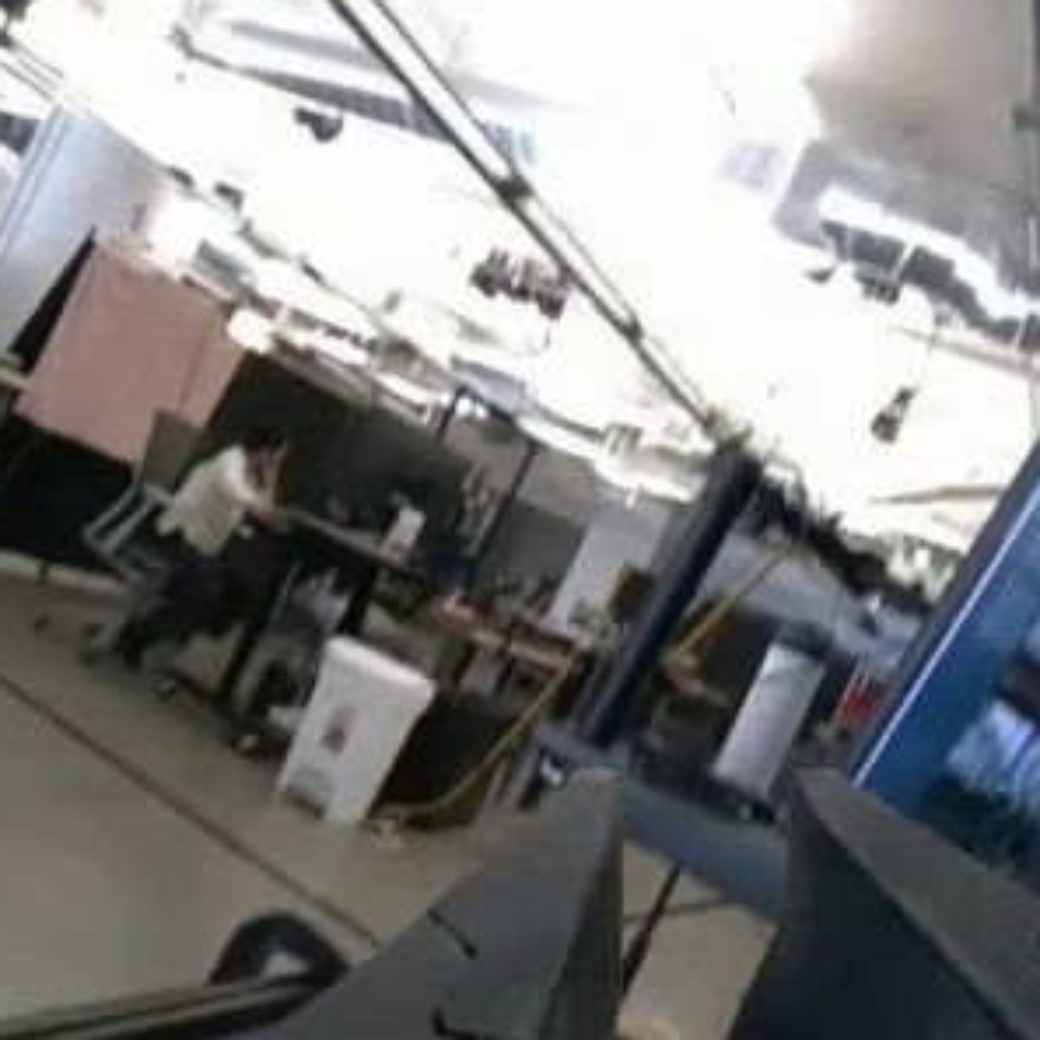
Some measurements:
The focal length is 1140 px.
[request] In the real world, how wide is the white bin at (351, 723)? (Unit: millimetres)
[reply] Around 327 mm
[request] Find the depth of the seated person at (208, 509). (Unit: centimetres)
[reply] Around 387.2 cm
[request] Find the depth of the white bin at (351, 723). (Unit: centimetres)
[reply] Around 356.6 cm
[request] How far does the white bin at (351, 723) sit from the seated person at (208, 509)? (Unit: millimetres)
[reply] Around 949 mm
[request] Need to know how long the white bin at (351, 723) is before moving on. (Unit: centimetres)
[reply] Around 54.3 cm
